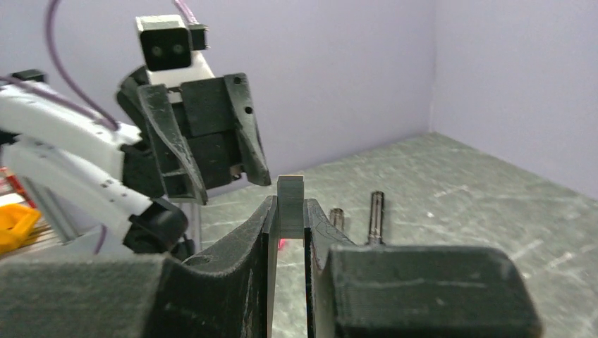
- Under 10cm from the camera, the surface at column 209, row 144? Reply YES or NO.
- NO
- Say the depth of the surface at column 270, row 157. Use cm. Round it.
- 81cm
- Guess how far the surface at column 557, row 270 is from the lens. Use cm. Round it.
- 43cm
- the camera and the surface at column 185, row 223 more than 20cm apart? Reply YES or NO.
- YES
